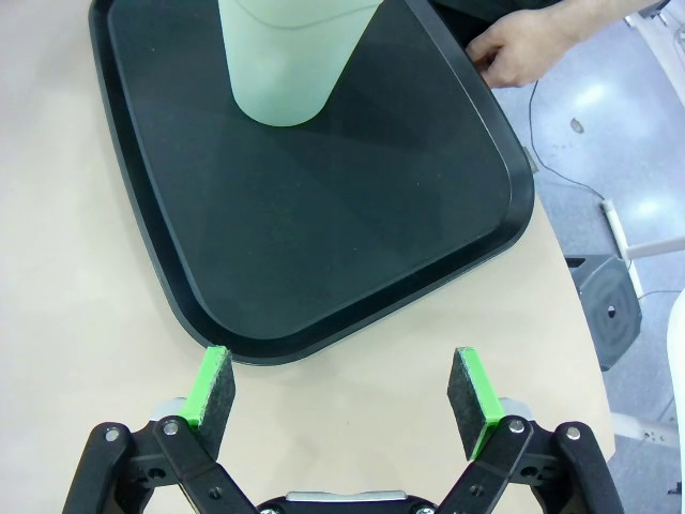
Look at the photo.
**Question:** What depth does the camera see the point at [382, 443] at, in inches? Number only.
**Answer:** 9.2

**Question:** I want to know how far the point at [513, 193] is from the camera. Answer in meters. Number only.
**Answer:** 0.276

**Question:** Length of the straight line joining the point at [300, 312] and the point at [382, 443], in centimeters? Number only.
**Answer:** 10.2

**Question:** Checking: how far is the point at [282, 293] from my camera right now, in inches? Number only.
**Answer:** 9.1

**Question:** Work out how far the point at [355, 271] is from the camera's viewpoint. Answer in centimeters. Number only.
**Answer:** 24.3

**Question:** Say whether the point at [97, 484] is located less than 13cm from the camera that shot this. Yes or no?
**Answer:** yes

